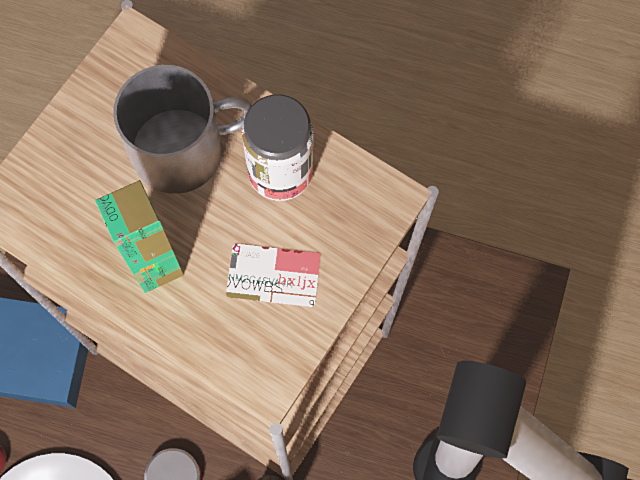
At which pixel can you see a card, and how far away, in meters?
(273,275), 1.041 meters

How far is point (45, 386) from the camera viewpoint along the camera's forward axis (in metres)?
1.648

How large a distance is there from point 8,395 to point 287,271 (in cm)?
80.9

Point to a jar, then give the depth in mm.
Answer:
(278, 147), 949 mm

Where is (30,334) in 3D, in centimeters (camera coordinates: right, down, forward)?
(-45.0, 14.7, 167.1)

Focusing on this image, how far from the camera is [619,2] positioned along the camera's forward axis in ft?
8.528

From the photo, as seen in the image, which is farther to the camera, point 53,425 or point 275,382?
point 53,425

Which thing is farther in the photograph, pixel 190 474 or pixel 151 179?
pixel 190 474

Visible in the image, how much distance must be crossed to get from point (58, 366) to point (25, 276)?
0.414 m

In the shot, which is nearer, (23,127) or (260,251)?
(260,251)

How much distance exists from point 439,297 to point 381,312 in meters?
0.283

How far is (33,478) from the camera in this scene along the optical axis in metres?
1.664

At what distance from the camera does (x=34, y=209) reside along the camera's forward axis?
1.058 metres

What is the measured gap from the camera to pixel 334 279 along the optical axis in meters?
1.041

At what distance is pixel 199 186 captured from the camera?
1.065m

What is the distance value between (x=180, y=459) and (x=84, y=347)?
0.236 m

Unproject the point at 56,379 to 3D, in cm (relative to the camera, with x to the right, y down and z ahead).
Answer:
(-40.5, 21.4, 165.1)

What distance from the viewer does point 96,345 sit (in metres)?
1.718

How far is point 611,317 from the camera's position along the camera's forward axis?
2.377 m
